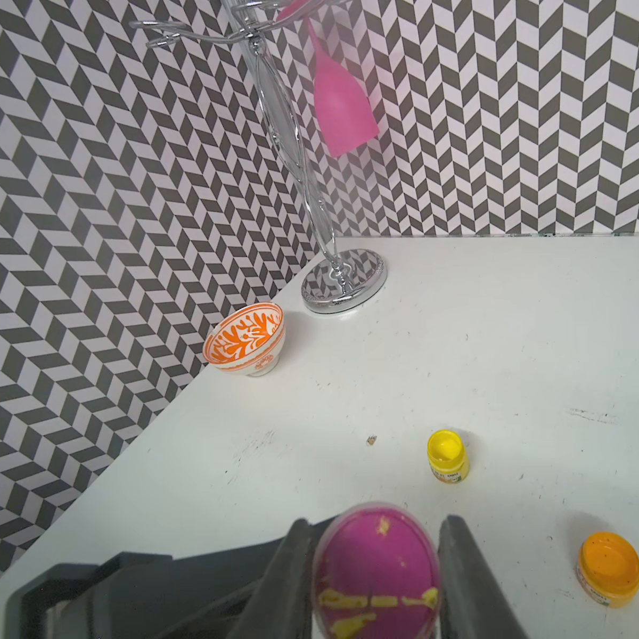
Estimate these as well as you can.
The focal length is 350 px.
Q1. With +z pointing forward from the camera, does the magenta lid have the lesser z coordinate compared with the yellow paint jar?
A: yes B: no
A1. A

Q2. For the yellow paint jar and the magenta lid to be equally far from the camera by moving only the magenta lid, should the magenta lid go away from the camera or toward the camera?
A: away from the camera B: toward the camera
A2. A

